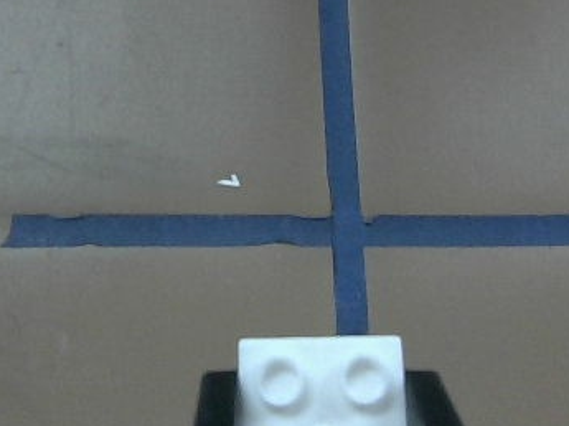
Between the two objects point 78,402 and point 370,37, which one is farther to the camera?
point 370,37

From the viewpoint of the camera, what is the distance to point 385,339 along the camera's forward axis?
0.151 metres

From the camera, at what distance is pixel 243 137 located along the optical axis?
9.67 inches

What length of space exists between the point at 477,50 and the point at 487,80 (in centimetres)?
1.1

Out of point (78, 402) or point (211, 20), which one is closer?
point (78, 402)

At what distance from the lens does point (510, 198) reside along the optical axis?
248 millimetres

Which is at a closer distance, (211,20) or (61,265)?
(61,265)

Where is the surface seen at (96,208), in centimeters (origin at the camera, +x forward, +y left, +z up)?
(23.6, 5.8, 0.1)

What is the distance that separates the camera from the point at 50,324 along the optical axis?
228 millimetres

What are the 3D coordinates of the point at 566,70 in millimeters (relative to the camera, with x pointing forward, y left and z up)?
(260, -96, 48)

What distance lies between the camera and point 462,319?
239mm

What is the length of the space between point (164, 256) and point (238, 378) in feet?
0.302

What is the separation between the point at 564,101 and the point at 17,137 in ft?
0.590

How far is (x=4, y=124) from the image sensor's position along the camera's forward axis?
0.240 meters

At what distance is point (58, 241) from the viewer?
0.766ft

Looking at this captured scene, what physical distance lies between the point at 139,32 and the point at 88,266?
7.9 cm

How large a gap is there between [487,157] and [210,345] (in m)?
0.107

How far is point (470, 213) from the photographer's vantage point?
0.808 feet

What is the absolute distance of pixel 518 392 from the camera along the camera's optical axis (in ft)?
0.773

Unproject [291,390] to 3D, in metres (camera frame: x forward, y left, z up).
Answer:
(0.147, -0.001, -0.033)

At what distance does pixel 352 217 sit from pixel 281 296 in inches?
1.31
